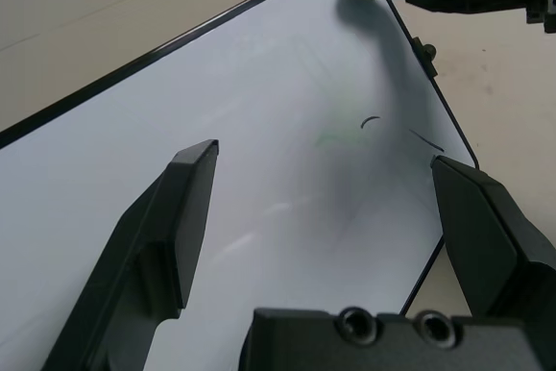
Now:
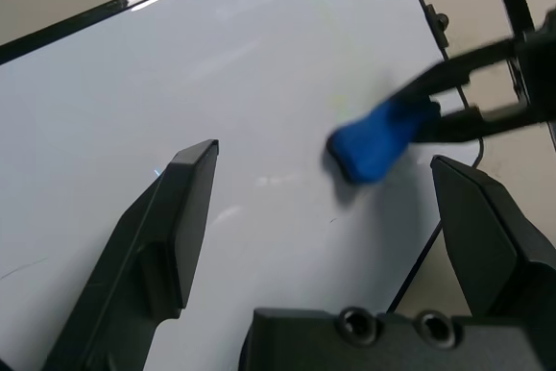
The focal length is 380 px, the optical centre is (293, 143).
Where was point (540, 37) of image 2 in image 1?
moved
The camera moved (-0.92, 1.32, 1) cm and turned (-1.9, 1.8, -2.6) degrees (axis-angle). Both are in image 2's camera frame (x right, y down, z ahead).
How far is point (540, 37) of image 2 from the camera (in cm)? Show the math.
Match in image 1: it moved, so can't triangulate
Depth ≈ 17.9 cm
